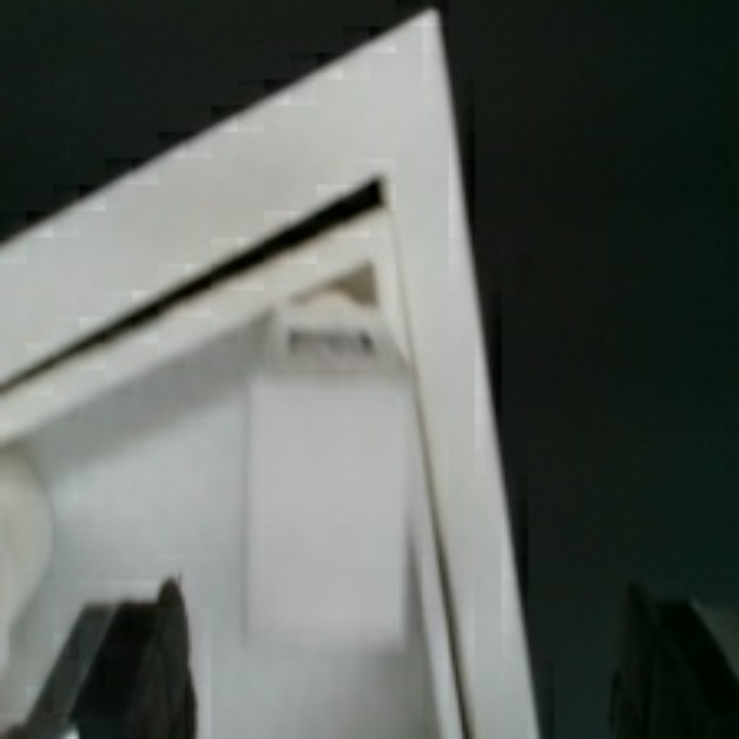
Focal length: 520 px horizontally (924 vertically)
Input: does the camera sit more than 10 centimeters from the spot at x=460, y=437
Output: Yes.
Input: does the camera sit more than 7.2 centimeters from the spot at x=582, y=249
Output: Yes.
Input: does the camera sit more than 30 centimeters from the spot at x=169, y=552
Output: No.
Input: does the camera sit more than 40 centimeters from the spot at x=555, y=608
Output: No.
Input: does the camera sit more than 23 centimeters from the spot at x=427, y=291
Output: No.
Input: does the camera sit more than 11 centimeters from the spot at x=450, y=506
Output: Yes.
